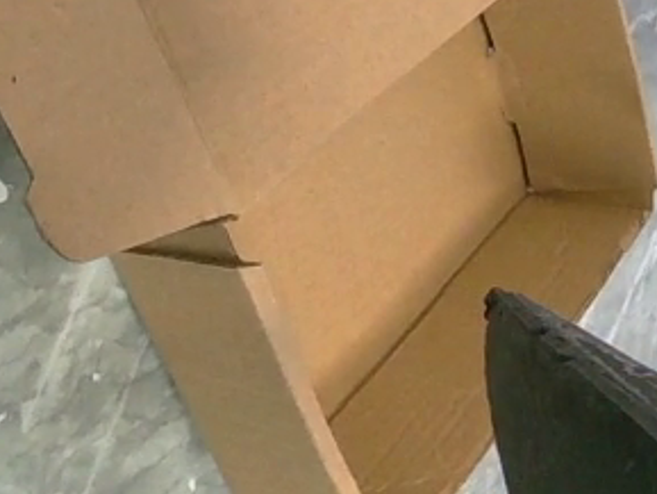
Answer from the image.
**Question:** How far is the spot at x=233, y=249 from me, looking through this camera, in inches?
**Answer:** 8.2

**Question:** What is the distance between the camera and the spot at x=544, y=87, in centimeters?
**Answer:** 35.3

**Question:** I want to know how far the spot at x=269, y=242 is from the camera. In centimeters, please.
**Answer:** 27.8

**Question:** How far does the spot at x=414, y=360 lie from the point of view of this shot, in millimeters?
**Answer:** 319

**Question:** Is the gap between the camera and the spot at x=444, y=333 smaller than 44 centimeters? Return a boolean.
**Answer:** true

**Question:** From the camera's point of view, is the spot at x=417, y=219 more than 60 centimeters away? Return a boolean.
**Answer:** false

